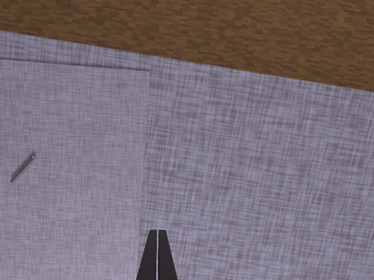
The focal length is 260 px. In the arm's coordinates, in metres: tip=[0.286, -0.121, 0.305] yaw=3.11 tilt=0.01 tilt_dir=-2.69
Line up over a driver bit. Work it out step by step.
Driver bit: at (22, 169)
Where the gripper would land: (157, 155)
Gap right in the image ≈ -0.189 m
Gap up in the image ≈ -0.020 m
Image right, in the arm's axes = (cos(yaw), sin(yaw)) = (cos(3.11), sin(3.11)) = (-1.000, 0.032)
Image up, in the arm's axes = (-sin(yaw), cos(yaw)) = (-0.032, -1.000)
Move = gap right × image right + gap up × image up = -0.189 × (-1.000, 0.032) + (-0.020) × (-0.032, -1.000) = (0.190, 0.014) m
New position = tip + move = (0.286, -0.121) + (0.190, 0.014) = (0.476, -0.107) m
Length of the move = √(0.190² + 0.014²) = 0.191 m
Lined up before moving (within 0.02 m)? 0.191 ≥ 0.02, so no
